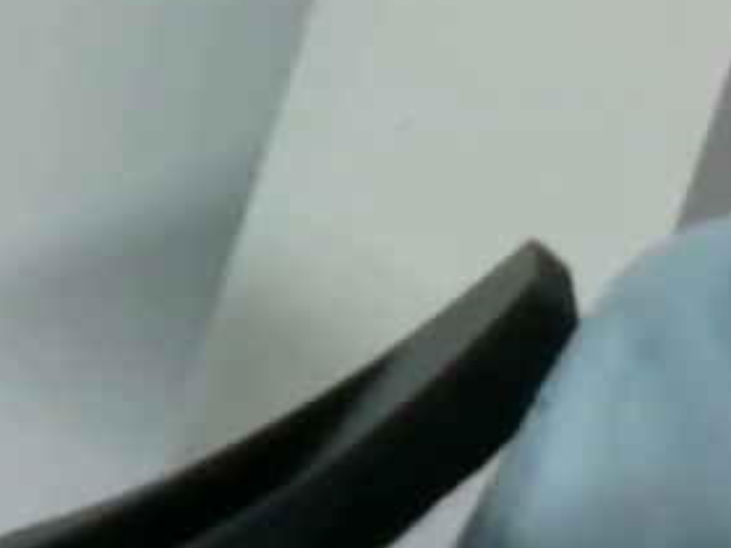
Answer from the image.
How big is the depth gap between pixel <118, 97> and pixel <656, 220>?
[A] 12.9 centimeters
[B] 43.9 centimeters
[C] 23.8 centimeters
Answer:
B
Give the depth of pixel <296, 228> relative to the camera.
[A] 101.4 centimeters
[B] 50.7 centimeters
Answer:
A
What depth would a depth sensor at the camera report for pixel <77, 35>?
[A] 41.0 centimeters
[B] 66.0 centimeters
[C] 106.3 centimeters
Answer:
C
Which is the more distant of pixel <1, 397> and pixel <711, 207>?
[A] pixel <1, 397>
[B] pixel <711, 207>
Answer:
A
